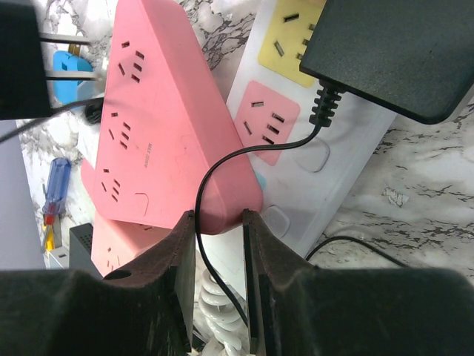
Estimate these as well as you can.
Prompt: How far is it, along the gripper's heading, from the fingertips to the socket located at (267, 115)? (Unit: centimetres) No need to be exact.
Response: To be level with the socket located at (267, 115), the gripper must still advance 3 cm.

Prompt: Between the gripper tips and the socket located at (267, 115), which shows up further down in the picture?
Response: The gripper tips are further down in the picture.

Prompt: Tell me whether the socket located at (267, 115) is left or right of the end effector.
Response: Measured against the claw, the socket located at (267, 115) lies right.

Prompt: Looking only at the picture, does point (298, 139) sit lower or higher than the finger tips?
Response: In the picture, point (298, 139) appears higher than the finger tips.

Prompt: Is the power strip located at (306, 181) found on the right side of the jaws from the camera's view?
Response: Yes

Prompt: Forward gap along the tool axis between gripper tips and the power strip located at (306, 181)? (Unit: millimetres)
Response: Only counting the approach direction, the power strip located at (306, 181) is forward of the fingertip plane by 7 mm.

